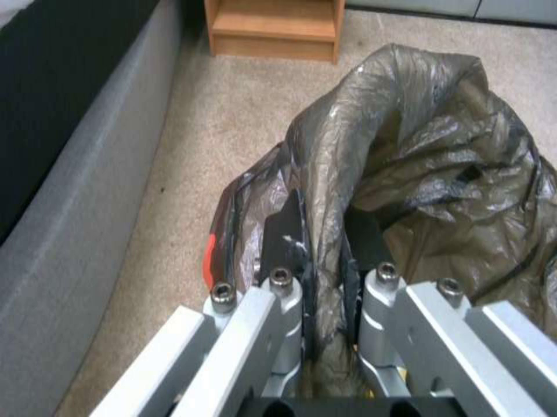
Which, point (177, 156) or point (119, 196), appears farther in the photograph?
point (177, 156)

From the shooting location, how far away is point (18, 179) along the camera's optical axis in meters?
0.324

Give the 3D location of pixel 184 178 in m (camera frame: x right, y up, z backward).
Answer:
(-0.209, 0.054, -0.638)

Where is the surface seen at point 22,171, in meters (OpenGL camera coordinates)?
(-0.299, 0.035, -0.329)

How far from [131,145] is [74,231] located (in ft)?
0.612

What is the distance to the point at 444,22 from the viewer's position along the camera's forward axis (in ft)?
3.477

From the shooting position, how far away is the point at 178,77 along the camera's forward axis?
827 millimetres

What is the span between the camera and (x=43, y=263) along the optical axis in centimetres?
34.8

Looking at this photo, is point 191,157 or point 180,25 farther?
point 180,25

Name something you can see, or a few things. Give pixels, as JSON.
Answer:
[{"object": "dark bag liner", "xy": [418, 168]}]

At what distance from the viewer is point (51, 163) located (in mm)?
374

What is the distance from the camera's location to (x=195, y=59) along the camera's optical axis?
874 mm

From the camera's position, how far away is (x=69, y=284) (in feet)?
1.288

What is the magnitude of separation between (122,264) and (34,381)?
19.7cm

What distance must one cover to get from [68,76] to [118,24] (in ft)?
0.487

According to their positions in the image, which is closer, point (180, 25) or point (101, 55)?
point (101, 55)

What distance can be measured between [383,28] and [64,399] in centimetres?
116.2

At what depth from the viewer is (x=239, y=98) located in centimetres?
79.0
